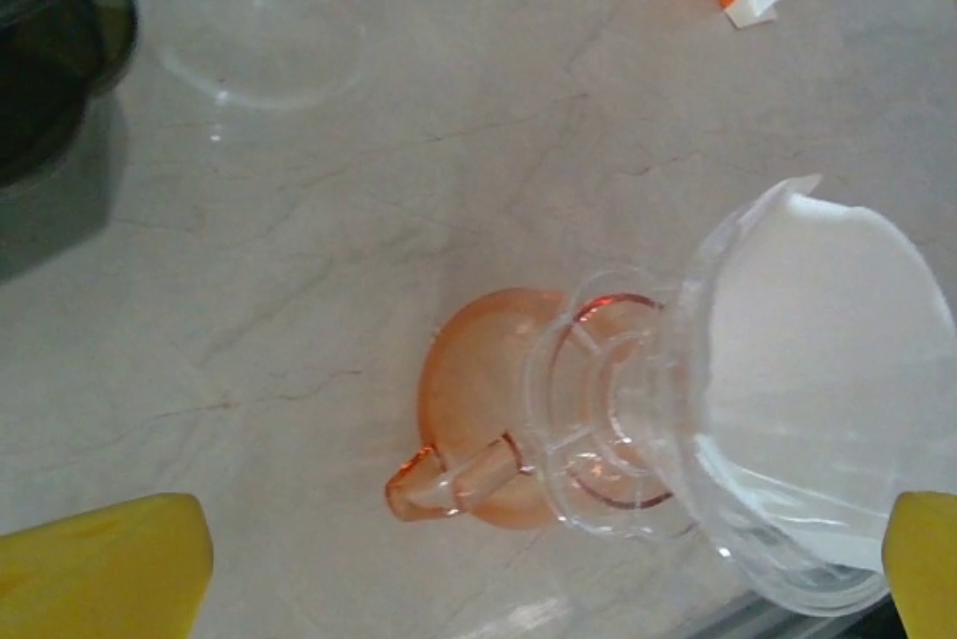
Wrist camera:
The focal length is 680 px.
Prompt: The dripper at pixel (x=603, y=419), left of the hand or right of it?
Response: Right

Prompt: The filter at pixel (x=827, y=360), left of the hand or right of it?
Response: Right

Prompt: How far forward, along the gripper's axis, is the dripper at pixel (x=603, y=419) from the tips of the jaws? Roughly is fine.
Response: 0.11 meters

Prompt: How far does the hand have to reach forward to get level with the filter at pixel (x=827, y=360)? Roughly is fine.
Response: 0.09 meters

